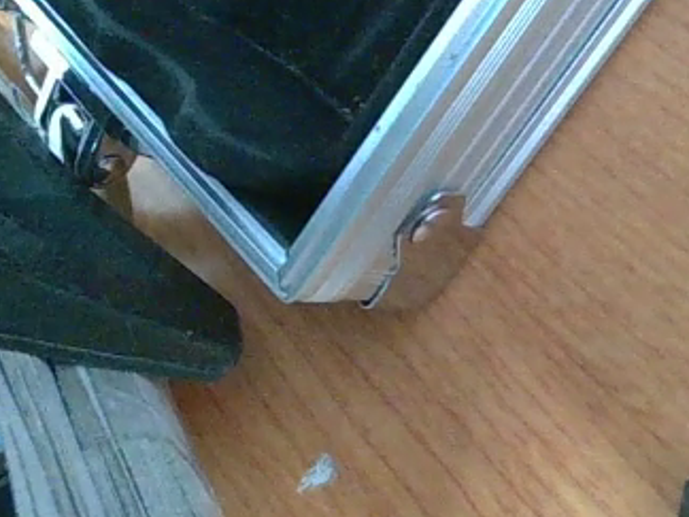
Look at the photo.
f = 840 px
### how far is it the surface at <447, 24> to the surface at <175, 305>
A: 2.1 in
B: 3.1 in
A: 2.1 in

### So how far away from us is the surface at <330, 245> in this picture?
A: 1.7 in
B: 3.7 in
B: 3.7 in

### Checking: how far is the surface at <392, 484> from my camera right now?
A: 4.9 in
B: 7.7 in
A: 4.9 in

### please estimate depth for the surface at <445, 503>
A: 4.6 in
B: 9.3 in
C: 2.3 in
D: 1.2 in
A: 4.6 in

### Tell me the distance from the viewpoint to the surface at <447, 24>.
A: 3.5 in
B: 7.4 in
A: 3.5 in

